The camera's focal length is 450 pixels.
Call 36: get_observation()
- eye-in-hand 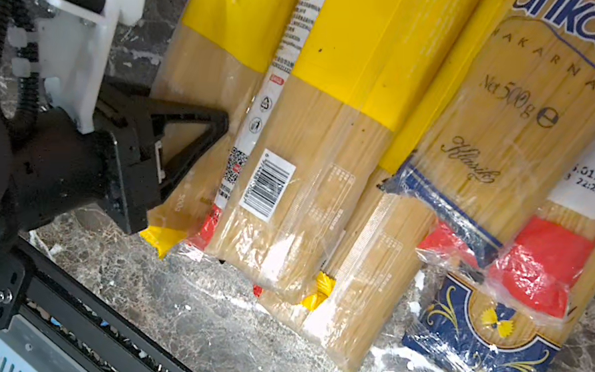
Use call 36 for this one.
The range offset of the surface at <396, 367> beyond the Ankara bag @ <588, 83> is ten centimetres.
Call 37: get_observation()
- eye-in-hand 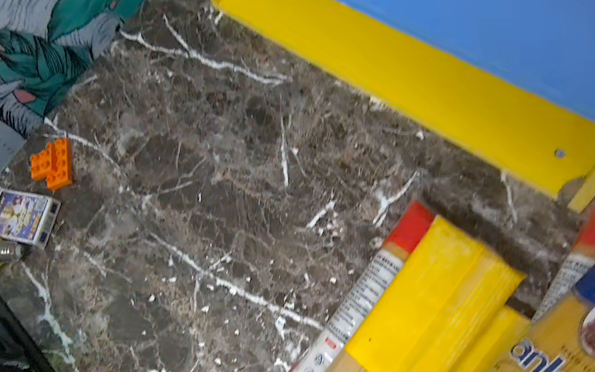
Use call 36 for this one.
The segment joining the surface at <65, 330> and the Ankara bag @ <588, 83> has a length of forty-four centimetres.
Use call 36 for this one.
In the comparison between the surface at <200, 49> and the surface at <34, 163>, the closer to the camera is the surface at <34, 163>.
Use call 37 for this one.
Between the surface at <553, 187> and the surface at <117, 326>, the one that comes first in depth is the surface at <553, 187>.
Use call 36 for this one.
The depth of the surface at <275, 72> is thirty-two centimetres.
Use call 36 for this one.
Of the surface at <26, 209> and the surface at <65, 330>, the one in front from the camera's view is the surface at <26, 209>.
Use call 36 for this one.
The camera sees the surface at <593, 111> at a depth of twenty-two centimetres.
